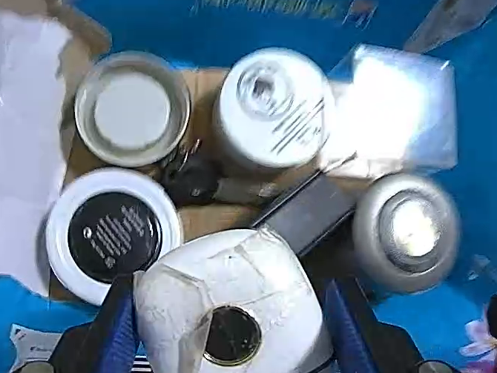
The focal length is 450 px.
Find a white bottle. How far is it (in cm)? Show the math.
Pixel: (272, 107)
Endpoints: (265, 173), (277, 48)
Apparent size = √((277 − 265)² + (173 − 48)²) = 126 px
Physical size ≈ 7.3 cm
Distance from the camera = focal length × physical size ÷ apparent size = 450 × 7.3 ÷ 126 = 26.1 cm
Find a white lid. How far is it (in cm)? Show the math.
Pixel: (131, 110)
Endpoints: (75, 109), (191, 109)
Apparent size = 191 − 75 = 116 px
Physical size ≈ 6.5 cm
Distance from the camera = focal length × physical size ÷ apparent size = 450 × 6.5 ÷ 116 = 25.2 cm
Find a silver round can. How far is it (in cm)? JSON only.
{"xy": [408, 233], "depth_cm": 22.9}
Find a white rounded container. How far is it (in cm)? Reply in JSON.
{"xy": [237, 329], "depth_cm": 9.8}
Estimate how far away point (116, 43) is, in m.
0.27
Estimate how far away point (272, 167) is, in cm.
25.1
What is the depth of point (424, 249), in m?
0.23
